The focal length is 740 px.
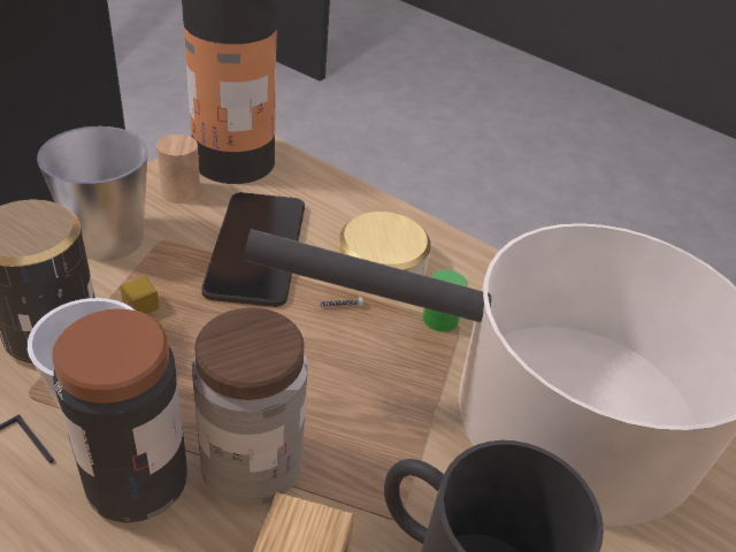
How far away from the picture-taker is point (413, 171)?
7.673ft

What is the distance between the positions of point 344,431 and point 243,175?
33.3 centimetres

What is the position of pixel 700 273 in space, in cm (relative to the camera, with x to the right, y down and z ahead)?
(25.6, -0.2, 56.8)

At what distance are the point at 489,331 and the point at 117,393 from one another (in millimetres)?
240

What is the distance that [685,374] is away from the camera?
0.604 meters

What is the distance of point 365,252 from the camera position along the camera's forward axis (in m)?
0.661

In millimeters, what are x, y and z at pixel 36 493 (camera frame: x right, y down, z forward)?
(-222, 146, 495)

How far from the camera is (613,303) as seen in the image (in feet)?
2.066

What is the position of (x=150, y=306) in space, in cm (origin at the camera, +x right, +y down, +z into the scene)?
(-18.3, 2.6, 62.1)

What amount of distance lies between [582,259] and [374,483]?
0.820 ft

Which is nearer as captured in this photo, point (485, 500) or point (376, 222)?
point (485, 500)

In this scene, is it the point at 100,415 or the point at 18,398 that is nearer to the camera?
the point at 100,415

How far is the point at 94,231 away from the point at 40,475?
8.78 inches

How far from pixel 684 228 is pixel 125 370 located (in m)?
2.154

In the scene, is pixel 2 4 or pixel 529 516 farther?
pixel 2 4

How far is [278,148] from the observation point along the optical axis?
83.9 centimetres

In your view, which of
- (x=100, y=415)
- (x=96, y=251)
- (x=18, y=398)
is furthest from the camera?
(x=96, y=251)

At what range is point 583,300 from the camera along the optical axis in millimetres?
636

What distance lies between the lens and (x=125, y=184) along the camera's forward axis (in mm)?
620

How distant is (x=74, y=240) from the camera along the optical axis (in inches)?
20.73

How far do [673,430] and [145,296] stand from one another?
0.411 meters

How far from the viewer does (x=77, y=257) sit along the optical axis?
0.536 m

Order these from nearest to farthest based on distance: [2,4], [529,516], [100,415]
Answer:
[100,415] < [529,516] < [2,4]
